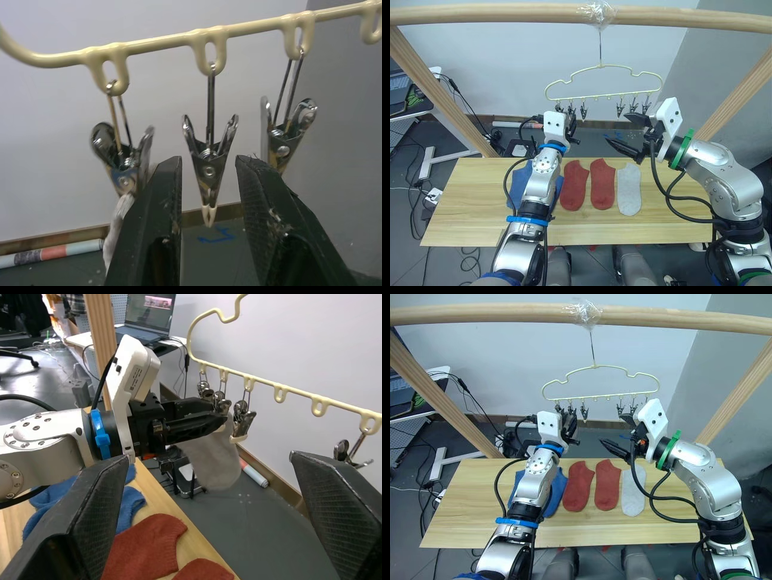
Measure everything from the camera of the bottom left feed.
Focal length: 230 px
How far is the surface at (x=125, y=544) from me, looking through this camera? In cm, please. Round it. Say it as you would aloud. thirty-three centimetres
How far is the surface at (x=109, y=477) from me, looking through this camera? In cm, please. Round it. Say it as you would aloud. eight centimetres
How far is the surface at (x=109, y=352) from me, looking through this camera? In cm, please. Round it. Say it as you would aloud. forty-nine centimetres
